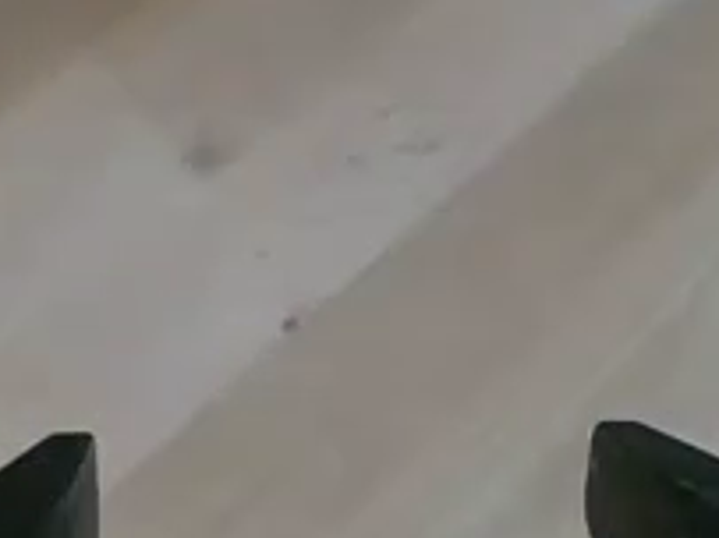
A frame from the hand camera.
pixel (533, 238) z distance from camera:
33.6 centimeters.
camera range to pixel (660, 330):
34.6 centimeters.
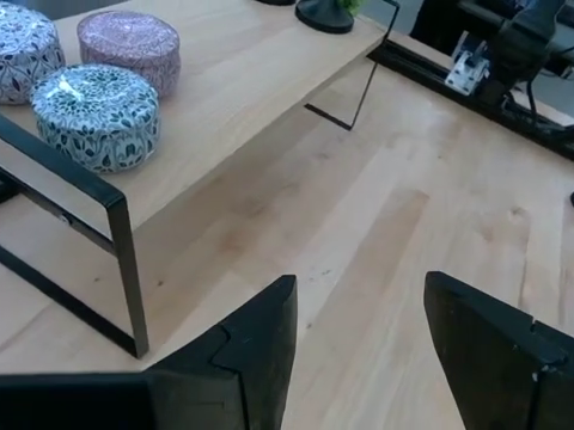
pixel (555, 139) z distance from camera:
63.8 centimeters.
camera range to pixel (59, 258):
35.5 centimeters.
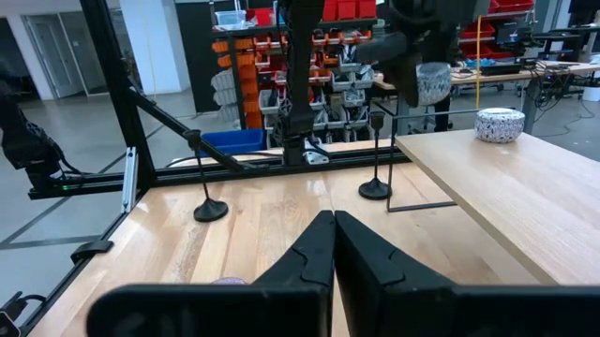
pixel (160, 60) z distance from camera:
459.7 centimeters.
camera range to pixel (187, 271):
45.7 centimeters.
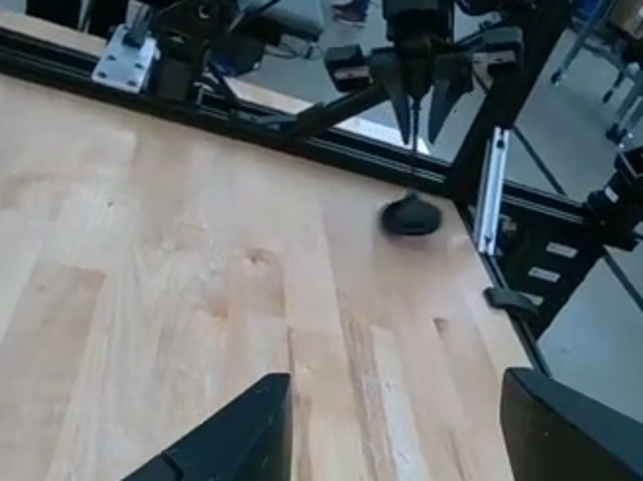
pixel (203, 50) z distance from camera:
68.9 centimeters.
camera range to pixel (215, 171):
65.8 centimeters.
